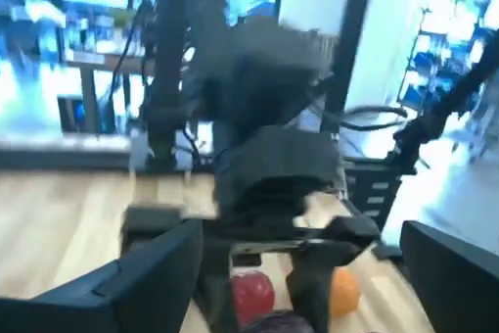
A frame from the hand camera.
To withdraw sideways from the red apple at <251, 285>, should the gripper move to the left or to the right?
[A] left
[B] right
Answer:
B
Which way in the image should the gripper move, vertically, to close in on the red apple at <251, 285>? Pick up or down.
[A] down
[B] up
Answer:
A
